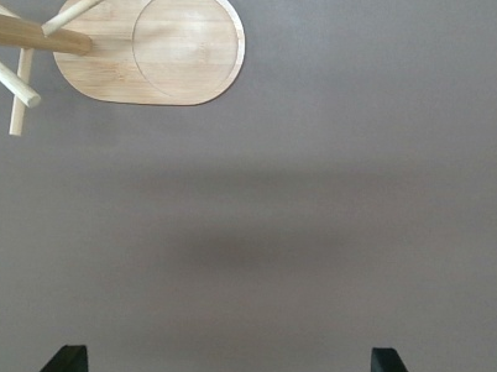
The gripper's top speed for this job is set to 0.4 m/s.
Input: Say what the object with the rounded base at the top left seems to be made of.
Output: It seems to be made of light-colored wood, possibly bamboo.
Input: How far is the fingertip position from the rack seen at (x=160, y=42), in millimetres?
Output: 437
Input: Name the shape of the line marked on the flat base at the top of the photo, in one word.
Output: Circle
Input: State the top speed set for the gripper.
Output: The gripper's top speed is set to 0.4 m/s.
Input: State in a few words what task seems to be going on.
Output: Approaching a mug rack
